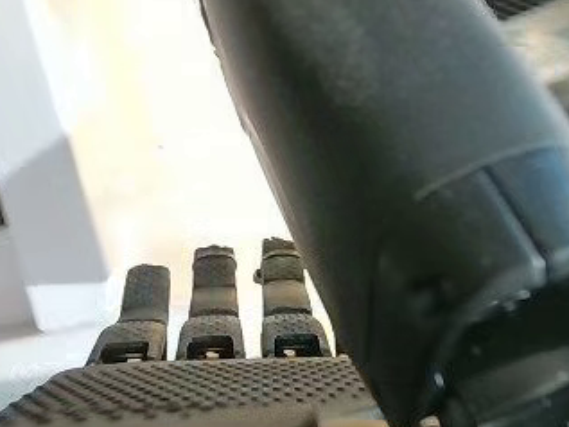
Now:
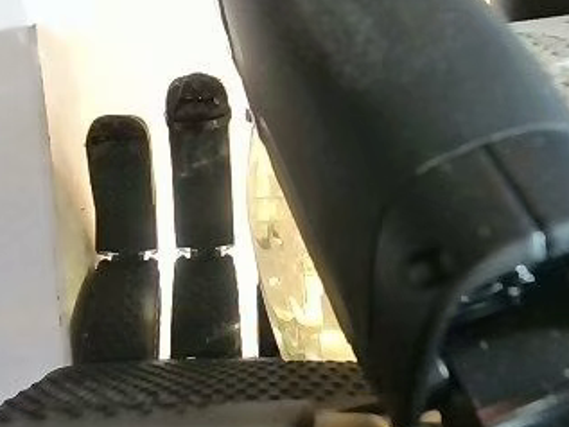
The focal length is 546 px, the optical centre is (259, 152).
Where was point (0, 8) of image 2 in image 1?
out of view
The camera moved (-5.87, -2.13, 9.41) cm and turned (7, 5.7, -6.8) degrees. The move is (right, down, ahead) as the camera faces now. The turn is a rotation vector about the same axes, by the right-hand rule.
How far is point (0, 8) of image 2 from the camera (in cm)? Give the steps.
Match in image 1: out of view, so can't triangulate
Depth ≈ 14.8 cm
